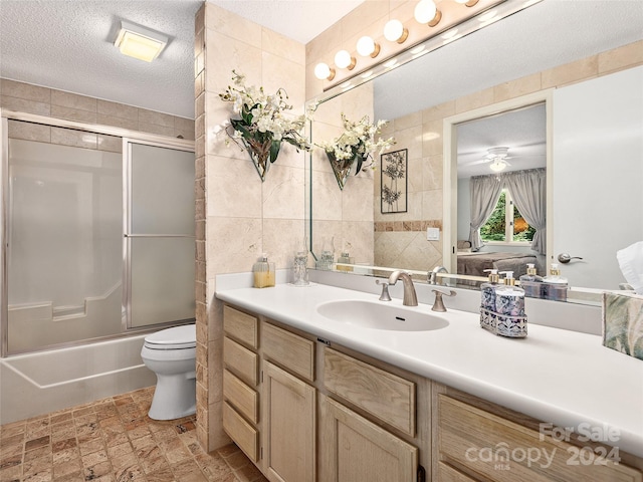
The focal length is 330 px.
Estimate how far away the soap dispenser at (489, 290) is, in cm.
102.1
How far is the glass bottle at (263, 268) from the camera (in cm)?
184.5
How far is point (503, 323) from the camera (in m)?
0.939
